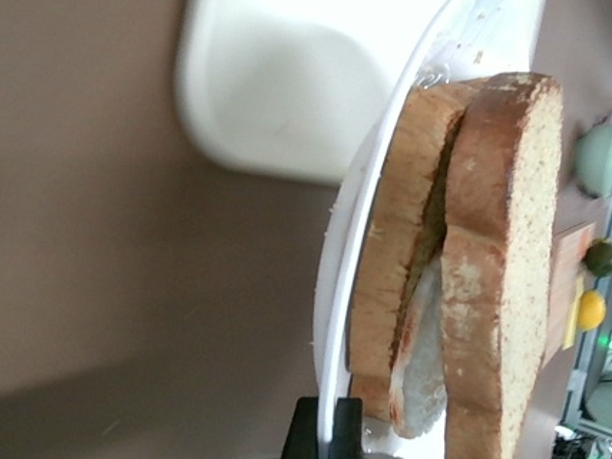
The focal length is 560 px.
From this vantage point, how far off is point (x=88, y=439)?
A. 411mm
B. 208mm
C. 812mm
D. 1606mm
B. 208mm
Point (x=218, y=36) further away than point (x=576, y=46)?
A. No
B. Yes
A. No
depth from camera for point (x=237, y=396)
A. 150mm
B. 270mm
B. 270mm
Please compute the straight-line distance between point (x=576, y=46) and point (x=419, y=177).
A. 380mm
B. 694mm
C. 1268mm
B. 694mm
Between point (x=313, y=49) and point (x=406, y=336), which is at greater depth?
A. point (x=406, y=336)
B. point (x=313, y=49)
B. point (x=313, y=49)
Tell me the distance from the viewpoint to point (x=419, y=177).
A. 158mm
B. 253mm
A. 158mm
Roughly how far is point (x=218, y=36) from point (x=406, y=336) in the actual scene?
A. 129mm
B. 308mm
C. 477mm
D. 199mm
A. 129mm
